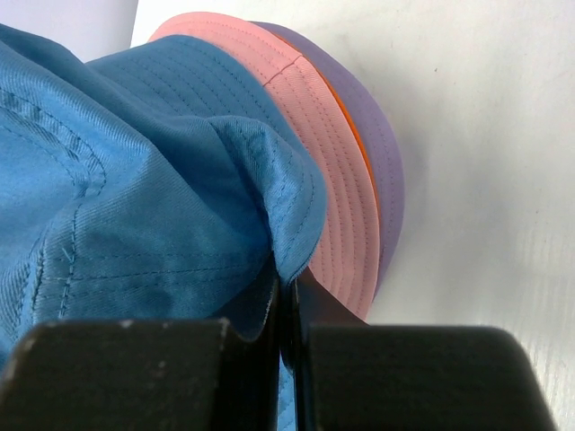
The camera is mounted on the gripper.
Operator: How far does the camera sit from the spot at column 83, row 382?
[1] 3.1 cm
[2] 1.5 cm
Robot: 1
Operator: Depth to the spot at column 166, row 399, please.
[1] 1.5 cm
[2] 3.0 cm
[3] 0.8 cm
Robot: 2
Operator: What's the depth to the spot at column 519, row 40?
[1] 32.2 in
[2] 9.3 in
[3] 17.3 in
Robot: 2
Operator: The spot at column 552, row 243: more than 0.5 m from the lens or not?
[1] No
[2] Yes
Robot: 1
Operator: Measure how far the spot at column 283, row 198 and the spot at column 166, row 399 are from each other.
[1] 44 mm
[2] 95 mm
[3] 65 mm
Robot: 2
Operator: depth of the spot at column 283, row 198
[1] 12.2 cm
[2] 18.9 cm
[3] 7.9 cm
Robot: 1
